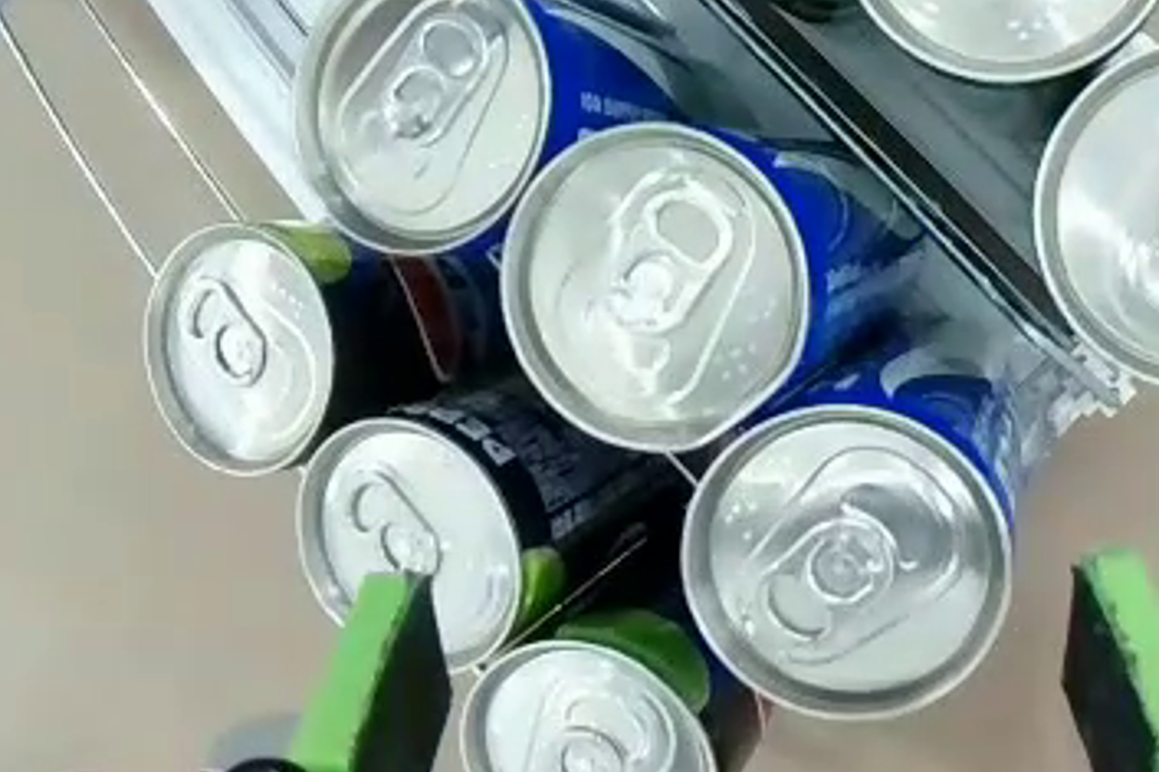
how wide would u say the silver can tops is
=> 51 millimeters
Depth estimate for the silver can tops, please.
=> 184 millimeters
